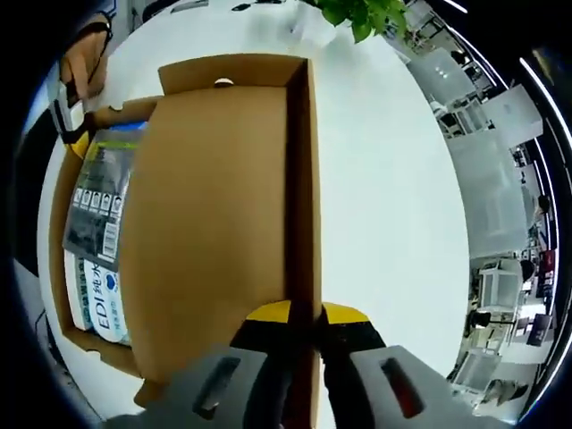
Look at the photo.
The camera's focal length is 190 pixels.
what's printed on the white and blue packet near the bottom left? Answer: it has the letters "EDI" along with some chinese characters and a blue heart-like mark.
Which of point <392, 121> and the point at <210, 223> is the camera farther from? Answer: point <392, 121>
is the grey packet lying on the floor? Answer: no, it's in the box
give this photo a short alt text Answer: fisheye view of gripper at an open cardboard box
